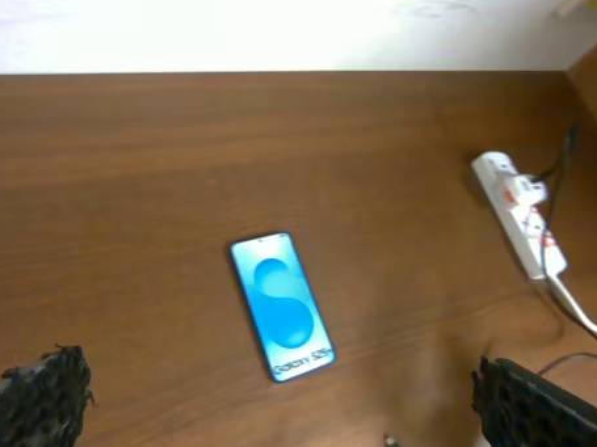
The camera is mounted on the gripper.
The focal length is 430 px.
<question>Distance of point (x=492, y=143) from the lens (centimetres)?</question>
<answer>About 74.1 centimetres.</answer>
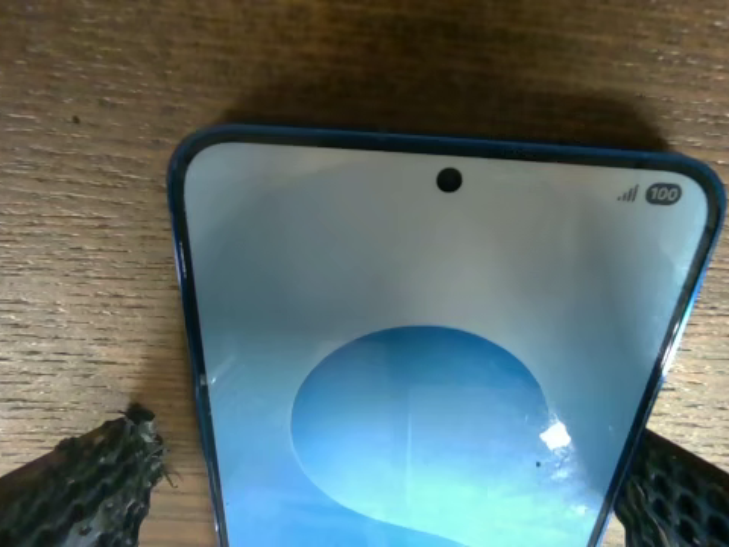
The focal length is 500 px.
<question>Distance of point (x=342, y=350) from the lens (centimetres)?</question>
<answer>About 7.9 centimetres.</answer>
